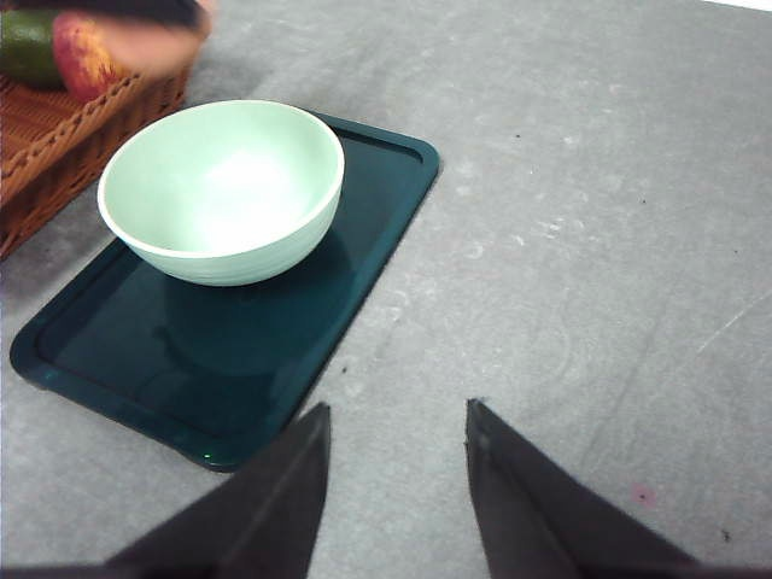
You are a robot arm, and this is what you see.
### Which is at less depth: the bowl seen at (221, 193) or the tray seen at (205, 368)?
The tray

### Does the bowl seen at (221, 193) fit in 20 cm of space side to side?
Yes

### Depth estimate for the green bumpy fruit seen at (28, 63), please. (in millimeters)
410 mm

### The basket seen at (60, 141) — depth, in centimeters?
32.5 cm

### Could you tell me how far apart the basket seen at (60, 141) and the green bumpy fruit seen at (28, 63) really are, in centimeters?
14.1 cm

